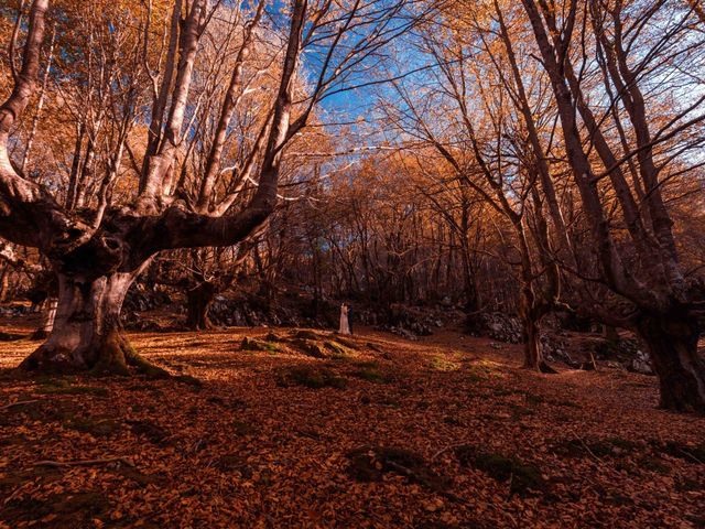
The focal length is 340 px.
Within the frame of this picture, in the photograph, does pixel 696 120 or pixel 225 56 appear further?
pixel 225 56

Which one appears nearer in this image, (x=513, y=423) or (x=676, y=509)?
(x=676, y=509)

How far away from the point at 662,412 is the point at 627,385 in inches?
147

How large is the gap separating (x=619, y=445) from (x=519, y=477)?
1.72 meters

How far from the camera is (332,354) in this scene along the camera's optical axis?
821 centimetres

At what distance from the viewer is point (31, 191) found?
4.84 meters

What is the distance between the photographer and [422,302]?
27375 mm

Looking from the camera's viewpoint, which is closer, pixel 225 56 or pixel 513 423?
pixel 513 423

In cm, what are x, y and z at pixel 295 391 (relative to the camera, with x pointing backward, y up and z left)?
(-481, -182, 81)

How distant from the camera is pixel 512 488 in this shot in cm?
261

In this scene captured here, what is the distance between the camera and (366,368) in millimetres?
6695

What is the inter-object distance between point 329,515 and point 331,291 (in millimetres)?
30534

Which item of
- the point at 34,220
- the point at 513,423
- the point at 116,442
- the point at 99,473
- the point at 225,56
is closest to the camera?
the point at 99,473

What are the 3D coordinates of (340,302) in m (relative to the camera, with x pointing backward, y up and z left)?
(-25.31, -2.86, 0.87)

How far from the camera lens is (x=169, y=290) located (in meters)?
20.2

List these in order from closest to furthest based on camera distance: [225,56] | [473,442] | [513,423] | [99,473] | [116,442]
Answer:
[99,473] → [116,442] → [473,442] → [513,423] → [225,56]

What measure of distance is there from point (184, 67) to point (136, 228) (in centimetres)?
310

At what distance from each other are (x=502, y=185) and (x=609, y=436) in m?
6.93

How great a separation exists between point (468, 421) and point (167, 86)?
24.1ft

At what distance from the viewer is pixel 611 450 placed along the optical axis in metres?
3.47

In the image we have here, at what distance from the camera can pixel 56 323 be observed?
491cm

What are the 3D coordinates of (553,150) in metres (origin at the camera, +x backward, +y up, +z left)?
(-10.05, 3.40, -6.00)

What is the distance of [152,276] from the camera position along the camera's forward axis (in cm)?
1366
